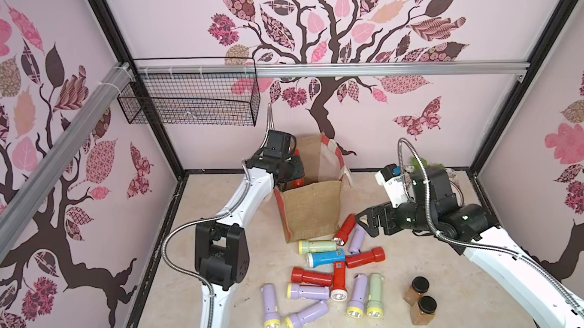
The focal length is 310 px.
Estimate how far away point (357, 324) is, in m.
0.856
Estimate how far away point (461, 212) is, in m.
0.543
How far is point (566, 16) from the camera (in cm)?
82.0
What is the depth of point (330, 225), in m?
1.037
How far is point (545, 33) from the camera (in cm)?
87.0
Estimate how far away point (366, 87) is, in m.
1.027
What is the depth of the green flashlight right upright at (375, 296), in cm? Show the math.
Opposite edges: (375, 273), (375, 319)
Real size ≈ 12.6 cm
Size in pixels = 319 − 273 = 46 px
Distance from the camera = focal length × real size / size in pixels = 310 × 12.6 / 46 = 84.9 cm
